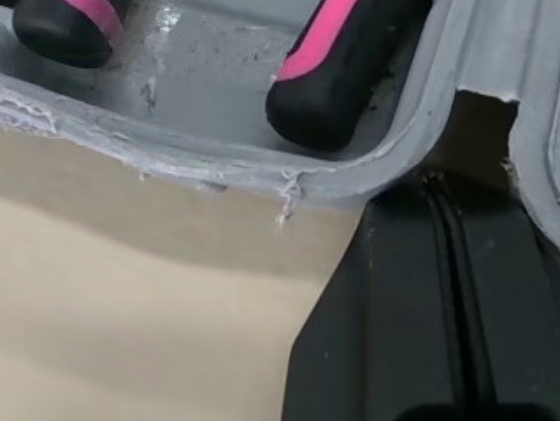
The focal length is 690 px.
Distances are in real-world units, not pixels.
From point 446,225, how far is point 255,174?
24 millimetres

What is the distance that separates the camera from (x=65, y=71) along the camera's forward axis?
0.104 m

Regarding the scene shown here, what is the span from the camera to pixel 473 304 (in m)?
0.067

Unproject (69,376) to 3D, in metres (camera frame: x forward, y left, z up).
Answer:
(0.104, 0.029, -0.023)

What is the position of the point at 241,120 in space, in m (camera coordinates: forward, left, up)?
(0.103, 0.006, 0.014)

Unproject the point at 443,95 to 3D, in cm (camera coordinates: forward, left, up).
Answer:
(8.1, -2.0, 1.4)

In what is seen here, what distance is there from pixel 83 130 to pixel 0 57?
0.021 metres

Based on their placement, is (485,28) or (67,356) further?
(67,356)

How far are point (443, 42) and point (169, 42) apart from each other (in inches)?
1.80

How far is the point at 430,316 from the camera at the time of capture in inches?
2.59

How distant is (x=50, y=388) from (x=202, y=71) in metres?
0.050

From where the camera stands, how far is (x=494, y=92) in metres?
0.081

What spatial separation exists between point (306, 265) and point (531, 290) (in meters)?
0.039

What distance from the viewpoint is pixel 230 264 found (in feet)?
0.340

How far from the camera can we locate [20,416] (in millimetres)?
103

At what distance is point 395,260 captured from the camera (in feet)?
0.244

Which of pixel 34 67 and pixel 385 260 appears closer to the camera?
pixel 385 260

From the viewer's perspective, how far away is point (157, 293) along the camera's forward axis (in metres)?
0.105

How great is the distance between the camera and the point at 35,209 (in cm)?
11.2

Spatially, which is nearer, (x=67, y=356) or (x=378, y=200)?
(x=378, y=200)
